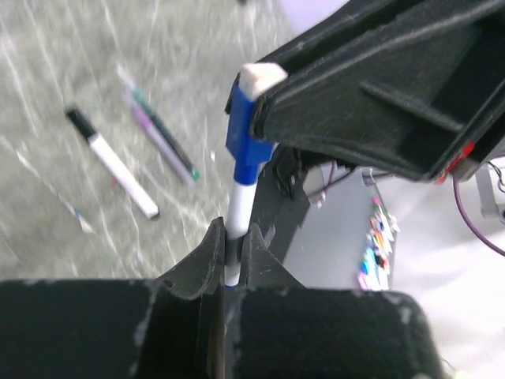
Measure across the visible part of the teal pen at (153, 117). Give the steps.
Actual size ≈ 14.2 cm
Edges: (118, 66), (196, 179)
Apparent size = √((196 − 118)² + (179 − 66)²) = 137 px
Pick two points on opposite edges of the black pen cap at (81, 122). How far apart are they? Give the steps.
Actual size ≈ 2.9 cm
Edges: (69, 108), (91, 135)
Apparent size = √((91 − 69)² + (135 − 108)²) = 35 px
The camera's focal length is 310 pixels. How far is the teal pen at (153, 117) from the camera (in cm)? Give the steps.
Distance from the camera = focal length × actual size ÷ apparent size = 310 × 14.2 ÷ 137 = 32.1 cm
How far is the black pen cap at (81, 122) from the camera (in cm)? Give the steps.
Distance from the camera = focal length × actual size ÷ apparent size = 310 × 2.9 ÷ 35 = 25.7 cm
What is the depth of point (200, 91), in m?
0.40
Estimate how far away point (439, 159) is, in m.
0.11
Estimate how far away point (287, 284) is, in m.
0.08
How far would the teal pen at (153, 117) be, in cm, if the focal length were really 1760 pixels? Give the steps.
Distance from the camera = focal length × actual size ÷ apparent size = 1760 × 14.2 ÷ 137 = 182.4 cm
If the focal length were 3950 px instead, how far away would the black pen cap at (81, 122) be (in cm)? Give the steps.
Distance from the camera = focal length × actual size ÷ apparent size = 3950 × 2.9 ÷ 35 = 327.3 cm
